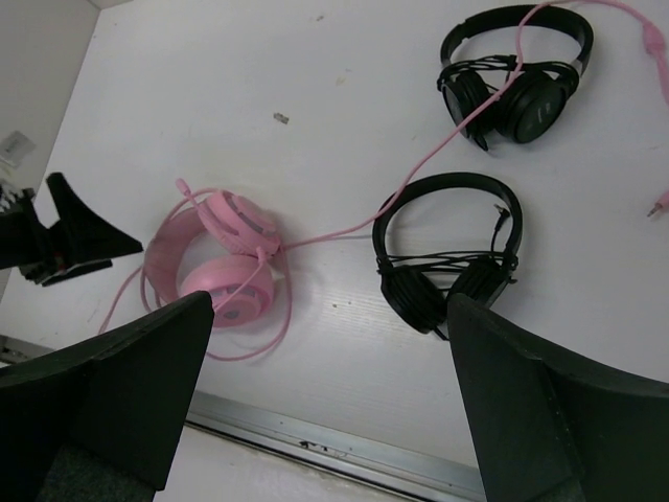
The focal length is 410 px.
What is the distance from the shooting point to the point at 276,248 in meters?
0.486

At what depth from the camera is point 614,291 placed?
370 millimetres

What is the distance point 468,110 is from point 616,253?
195 millimetres

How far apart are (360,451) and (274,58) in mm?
554

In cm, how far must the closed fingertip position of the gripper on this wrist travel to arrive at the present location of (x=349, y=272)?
33.3

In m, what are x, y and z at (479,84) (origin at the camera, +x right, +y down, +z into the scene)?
(0.136, -0.164, 0.408)

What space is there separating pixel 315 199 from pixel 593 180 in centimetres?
31.0

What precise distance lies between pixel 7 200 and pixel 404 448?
476 mm

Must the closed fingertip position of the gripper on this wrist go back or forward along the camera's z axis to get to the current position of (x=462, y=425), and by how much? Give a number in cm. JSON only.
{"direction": "forward", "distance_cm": 24.3}

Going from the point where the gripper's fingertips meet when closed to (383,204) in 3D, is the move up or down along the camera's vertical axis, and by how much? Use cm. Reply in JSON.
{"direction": "up", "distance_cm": 6.7}

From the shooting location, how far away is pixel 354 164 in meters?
0.517

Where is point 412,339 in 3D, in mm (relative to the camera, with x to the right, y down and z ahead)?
(72, 96, 433)

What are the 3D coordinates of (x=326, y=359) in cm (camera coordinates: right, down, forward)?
(-2.0, 12.6, 46.6)

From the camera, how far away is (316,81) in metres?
0.579

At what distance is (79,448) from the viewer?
76 mm

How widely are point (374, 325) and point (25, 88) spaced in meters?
0.813

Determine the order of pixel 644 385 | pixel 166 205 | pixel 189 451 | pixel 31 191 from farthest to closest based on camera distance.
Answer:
pixel 166 205 > pixel 189 451 > pixel 31 191 > pixel 644 385

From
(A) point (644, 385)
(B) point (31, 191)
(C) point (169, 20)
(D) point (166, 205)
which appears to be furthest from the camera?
(C) point (169, 20)

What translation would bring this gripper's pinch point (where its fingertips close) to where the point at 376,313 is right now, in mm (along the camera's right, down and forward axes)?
(42, 53, 306)

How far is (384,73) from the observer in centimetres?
53.4

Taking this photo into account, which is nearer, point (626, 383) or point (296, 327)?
point (626, 383)

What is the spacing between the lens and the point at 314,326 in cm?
48.2

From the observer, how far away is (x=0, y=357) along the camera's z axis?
28.53 inches

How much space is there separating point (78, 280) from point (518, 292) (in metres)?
0.673

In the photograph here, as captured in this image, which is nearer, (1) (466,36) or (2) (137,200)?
(1) (466,36)

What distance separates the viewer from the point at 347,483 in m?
0.414

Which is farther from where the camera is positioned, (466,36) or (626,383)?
(466,36)
